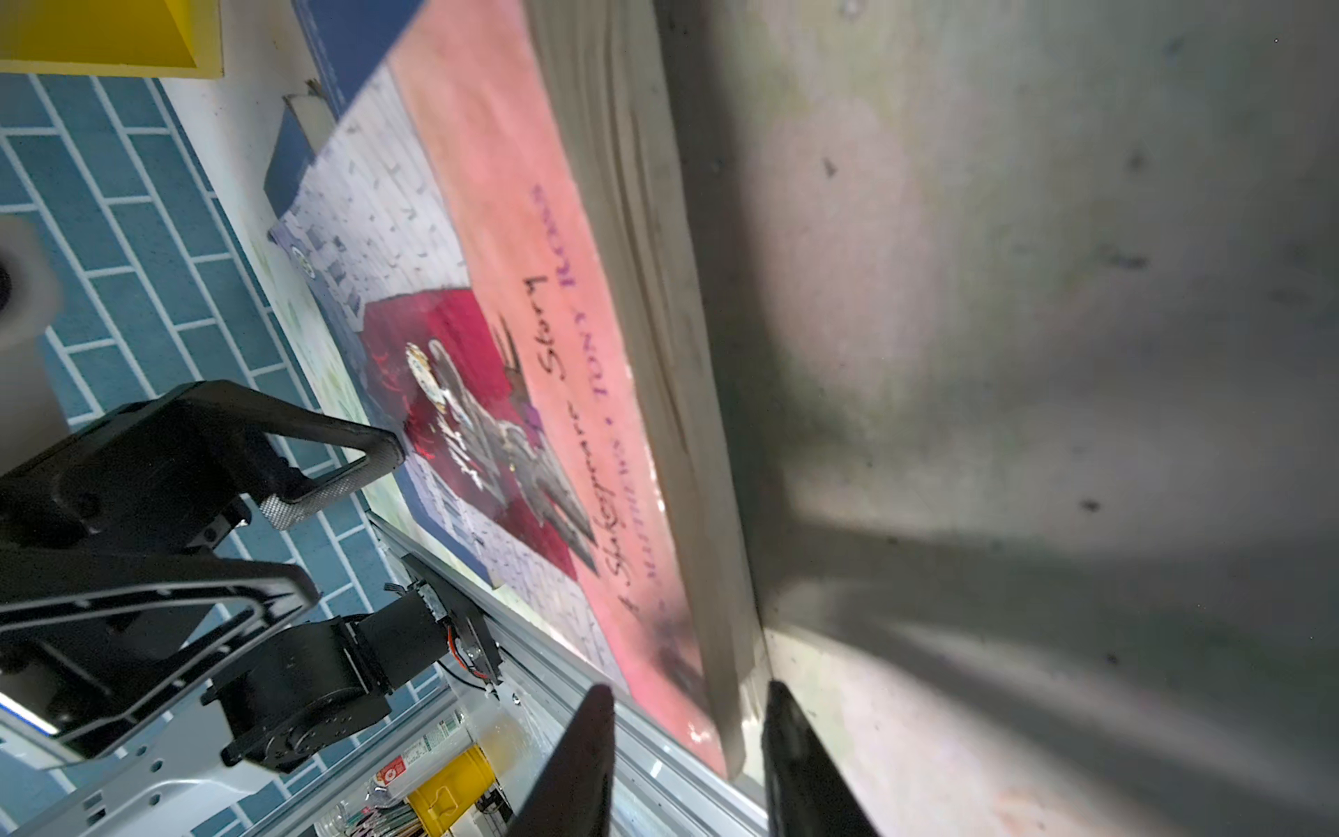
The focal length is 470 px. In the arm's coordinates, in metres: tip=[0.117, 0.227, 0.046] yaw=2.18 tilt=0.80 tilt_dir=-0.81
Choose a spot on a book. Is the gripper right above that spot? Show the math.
Book: at (481, 231)
Spot straight below the gripper: (770, 607)
Error right in the image ≈ -0.046 m
Error up in the image ≈ 0.078 m
Image right, in the arm's axes = (cos(yaw), sin(yaw)) = (cos(2.18), sin(2.18)) = (-0.572, 0.820)
Image up, in the arm's axes = (-sin(yaw), cos(yaw)) = (-0.820, -0.572)
Move = error right * image right + error up * image up = -0.046 * (-0.572, 0.820) + 0.078 * (-0.820, -0.572) = (-0.038, -0.082) m
New position = tip + move = (0.117, 0.227) + (-0.038, -0.082) = (0.079, 0.145) m
Distance to move = sqrt((-0.038)^2 + (-0.082)^2) = 0.090 m
Lined up (within 0.02 m)? 0.090 >= 0.02, so no
